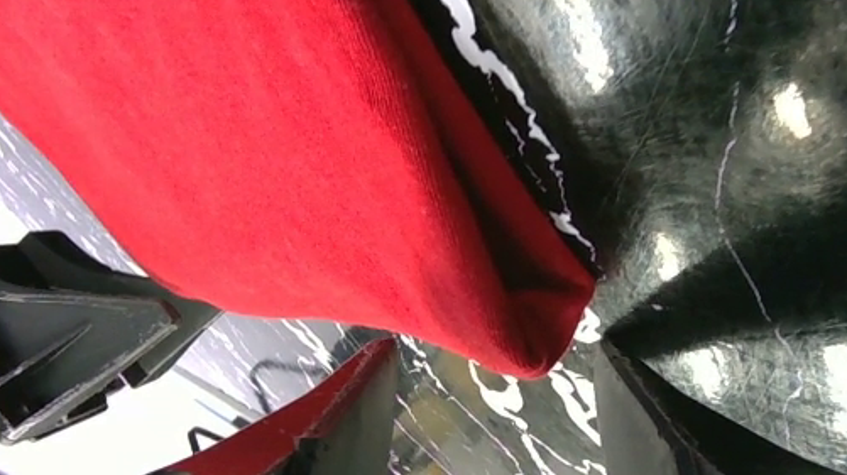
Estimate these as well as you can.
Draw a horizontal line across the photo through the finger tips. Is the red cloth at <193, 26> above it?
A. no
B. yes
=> B.
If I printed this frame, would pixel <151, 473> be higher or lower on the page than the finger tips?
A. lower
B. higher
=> A.
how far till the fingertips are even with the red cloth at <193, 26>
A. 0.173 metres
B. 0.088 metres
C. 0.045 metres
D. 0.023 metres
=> C.
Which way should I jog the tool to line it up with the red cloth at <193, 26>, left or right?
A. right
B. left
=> B.
